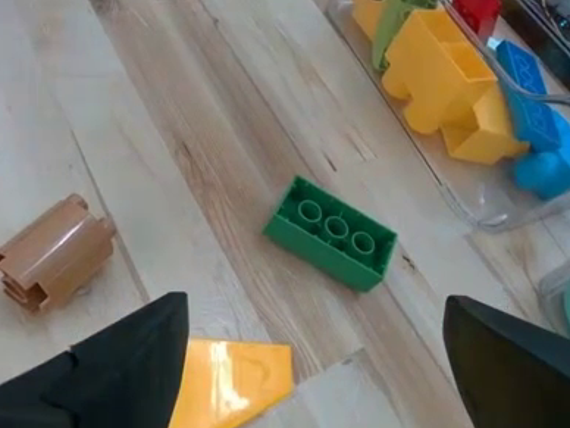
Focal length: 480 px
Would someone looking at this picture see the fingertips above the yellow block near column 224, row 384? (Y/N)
Y
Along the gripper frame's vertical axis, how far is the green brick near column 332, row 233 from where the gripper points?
down: 3.5 centimetres
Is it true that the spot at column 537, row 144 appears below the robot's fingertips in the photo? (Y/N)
N
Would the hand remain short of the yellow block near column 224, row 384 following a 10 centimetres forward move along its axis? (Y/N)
N
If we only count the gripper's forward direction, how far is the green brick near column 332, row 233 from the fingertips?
about 14.4 centimetres
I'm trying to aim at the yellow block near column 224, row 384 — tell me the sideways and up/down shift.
left: 2.9 centimetres, down: 6.0 centimetres
